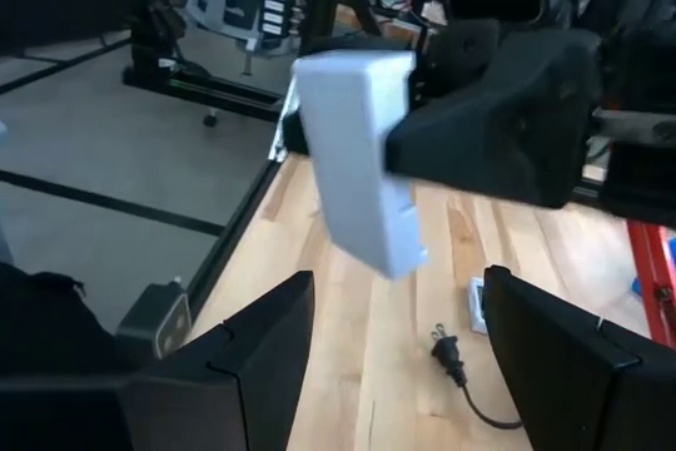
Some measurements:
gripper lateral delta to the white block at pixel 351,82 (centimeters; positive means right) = -1.5
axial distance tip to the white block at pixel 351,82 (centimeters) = 1.3
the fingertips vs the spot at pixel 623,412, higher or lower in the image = higher
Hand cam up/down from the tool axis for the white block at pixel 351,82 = up
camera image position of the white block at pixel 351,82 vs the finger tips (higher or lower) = higher
